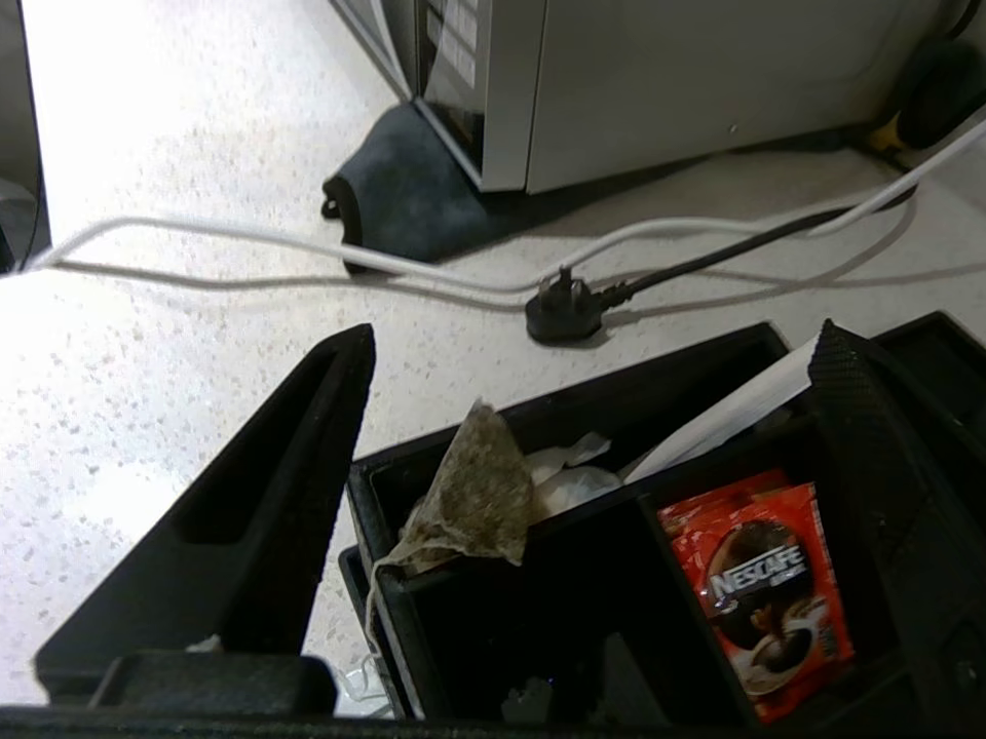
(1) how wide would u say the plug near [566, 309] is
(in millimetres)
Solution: 39 millimetres
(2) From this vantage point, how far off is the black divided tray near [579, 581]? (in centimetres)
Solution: 22.1 centimetres
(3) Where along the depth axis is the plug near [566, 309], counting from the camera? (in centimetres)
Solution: 34.4 centimetres
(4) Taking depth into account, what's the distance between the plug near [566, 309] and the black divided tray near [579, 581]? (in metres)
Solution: 0.160 metres
